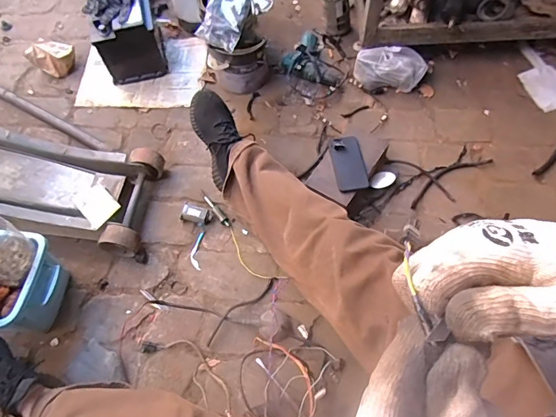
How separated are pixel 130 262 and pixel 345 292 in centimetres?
56.5

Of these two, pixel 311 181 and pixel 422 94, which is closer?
pixel 311 181

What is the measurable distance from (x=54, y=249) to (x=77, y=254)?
57 millimetres

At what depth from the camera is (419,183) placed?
1.051 meters

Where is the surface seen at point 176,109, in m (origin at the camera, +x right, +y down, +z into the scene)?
(-0.282, -0.277, 1.159)

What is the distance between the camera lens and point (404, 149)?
1.100m

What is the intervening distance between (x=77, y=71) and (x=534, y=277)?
1.323 m

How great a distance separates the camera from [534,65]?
3.914 feet

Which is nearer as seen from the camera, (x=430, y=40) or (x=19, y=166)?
(x=19, y=166)

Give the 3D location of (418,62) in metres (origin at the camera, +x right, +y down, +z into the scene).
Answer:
(0.382, -0.396, 1.131)

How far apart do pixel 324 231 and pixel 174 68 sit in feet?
2.599

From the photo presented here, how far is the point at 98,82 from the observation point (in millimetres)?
1184

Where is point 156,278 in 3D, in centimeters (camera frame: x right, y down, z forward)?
(-28.1, 16.1, 96.2)

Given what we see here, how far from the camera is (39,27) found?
1294 millimetres

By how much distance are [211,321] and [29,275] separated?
1.225 feet

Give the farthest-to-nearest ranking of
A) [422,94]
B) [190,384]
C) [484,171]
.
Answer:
[422,94] → [484,171] → [190,384]

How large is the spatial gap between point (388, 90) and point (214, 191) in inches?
22.30

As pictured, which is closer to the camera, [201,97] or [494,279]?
[494,279]

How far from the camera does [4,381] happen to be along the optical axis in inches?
28.56

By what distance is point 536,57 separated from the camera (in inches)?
47.46

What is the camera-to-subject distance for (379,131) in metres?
1.113

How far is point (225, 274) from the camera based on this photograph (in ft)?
3.143

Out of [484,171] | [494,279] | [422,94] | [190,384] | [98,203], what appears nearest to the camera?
[494,279]
